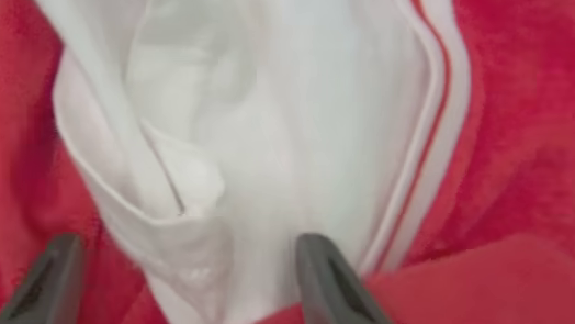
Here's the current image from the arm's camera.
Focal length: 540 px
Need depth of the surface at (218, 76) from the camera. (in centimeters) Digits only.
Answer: 9.6
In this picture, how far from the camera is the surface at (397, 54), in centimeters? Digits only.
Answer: 11.6
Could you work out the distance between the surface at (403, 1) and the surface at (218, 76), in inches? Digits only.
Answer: 1.9
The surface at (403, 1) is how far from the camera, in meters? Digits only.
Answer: 0.122
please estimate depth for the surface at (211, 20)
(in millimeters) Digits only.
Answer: 93
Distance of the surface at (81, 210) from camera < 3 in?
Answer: no
